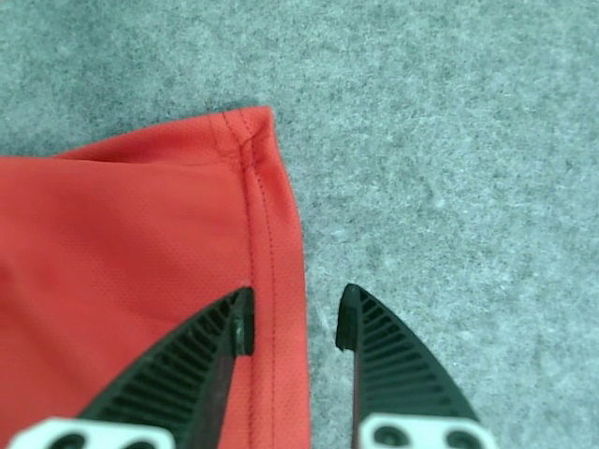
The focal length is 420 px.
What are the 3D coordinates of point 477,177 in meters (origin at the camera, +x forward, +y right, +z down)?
(0.165, 0.067, -0.018)

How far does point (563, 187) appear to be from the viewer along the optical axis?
163 mm

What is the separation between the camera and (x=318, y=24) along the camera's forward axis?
0.175m

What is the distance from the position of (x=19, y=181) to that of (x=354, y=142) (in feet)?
0.421

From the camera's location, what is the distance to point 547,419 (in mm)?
153

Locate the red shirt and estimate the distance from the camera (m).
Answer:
[122,234], 0.155 m

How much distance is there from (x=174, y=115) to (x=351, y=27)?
0.266 feet

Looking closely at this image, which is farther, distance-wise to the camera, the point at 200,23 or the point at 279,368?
the point at 200,23

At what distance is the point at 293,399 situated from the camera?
0.484ft

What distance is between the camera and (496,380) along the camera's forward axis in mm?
155

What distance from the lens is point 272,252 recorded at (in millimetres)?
154

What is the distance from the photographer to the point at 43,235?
156 millimetres

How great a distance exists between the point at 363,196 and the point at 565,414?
10.8 centimetres

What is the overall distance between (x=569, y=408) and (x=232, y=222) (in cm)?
14.0

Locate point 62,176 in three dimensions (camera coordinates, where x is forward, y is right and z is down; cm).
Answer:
(15.7, -9.1, -1.8)

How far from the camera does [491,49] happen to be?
0.171 metres
